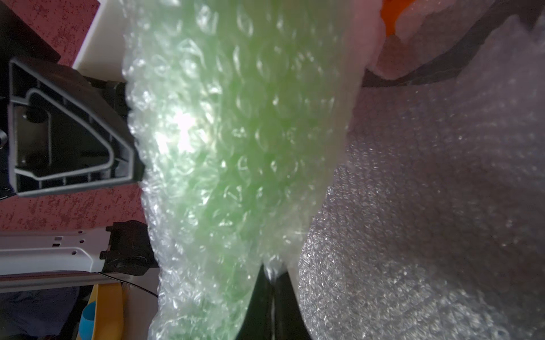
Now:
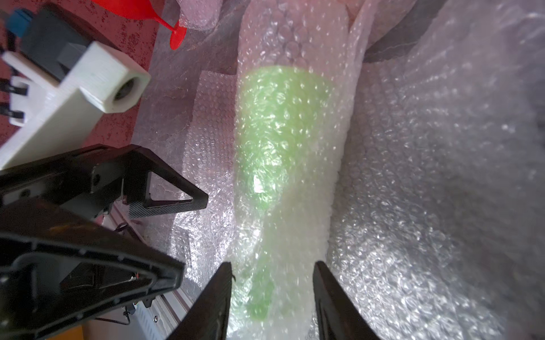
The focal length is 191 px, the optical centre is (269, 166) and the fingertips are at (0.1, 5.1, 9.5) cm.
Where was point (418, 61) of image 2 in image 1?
[467, 82]
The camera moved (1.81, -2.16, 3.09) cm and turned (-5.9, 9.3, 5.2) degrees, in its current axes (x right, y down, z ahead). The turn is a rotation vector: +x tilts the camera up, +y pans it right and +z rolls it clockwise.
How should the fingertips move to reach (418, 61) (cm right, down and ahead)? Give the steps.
Match in image 1: (467, 82)
Lens distortion: small
With the camera's turn undone = (467, 82) rotated by (5.9, -9.3, -5.2) degrees = (411, 56)
Disparity in x = 411 − 418 = -7 px, too small to triangulate
Depth ≈ 15.9 cm
Right of the camera ≈ 12.5 cm
Down from the camera ≈ -8.2 cm
Offset = (right, down, depth) − fingertips = (12.5, -8.2, 15.9) − (0.1, 5.1, 9.5) = (12.4, -13.3, 6.4) cm
Between the fingers? no
